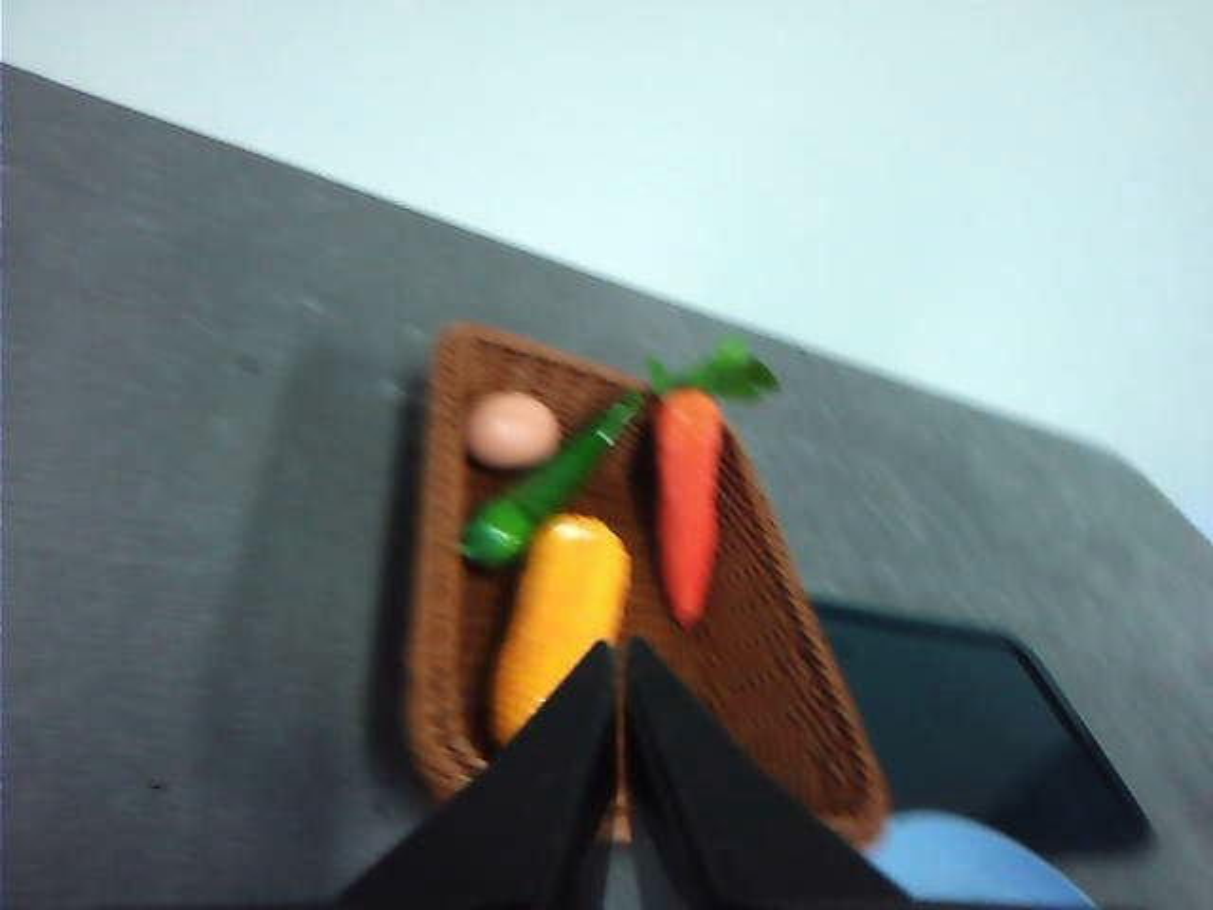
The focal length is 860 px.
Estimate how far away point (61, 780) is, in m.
0.277
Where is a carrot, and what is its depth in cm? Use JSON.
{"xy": [687, 497], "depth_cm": 48.0}
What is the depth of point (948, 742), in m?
0.500
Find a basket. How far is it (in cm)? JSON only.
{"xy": [768, 656], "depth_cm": 41.8}
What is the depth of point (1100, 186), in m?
0.873
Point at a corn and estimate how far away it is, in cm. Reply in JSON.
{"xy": [556, 617], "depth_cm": 35.6}
